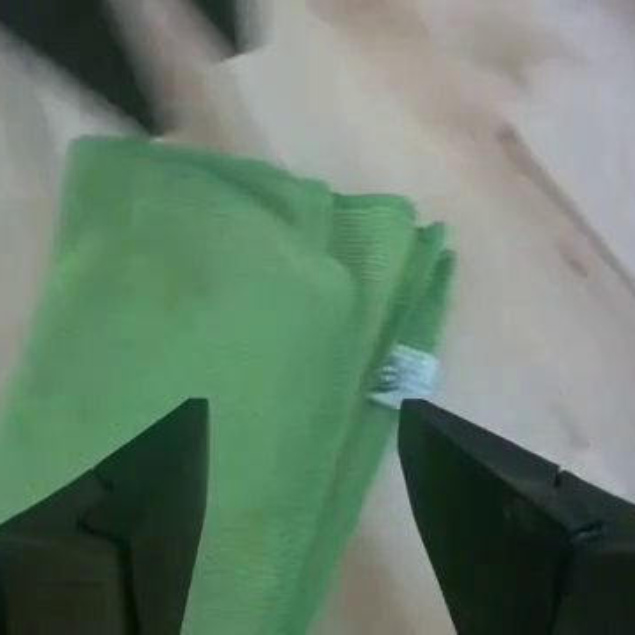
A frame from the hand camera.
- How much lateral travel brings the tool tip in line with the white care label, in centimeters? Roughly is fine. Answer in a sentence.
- The lateral move that lines the hand up with the white care label is 4 cm right.
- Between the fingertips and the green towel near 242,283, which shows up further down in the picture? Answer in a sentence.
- In the picture, the fingertips appear further down.
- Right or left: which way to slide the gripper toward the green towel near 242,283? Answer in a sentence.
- In the photo, the green towel near 242,283 is found to the left of the gripper.
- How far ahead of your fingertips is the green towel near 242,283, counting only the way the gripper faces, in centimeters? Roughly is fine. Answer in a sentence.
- The along-axis distance from the fingertips to the green towel near 242,283 works out to 7 cm.
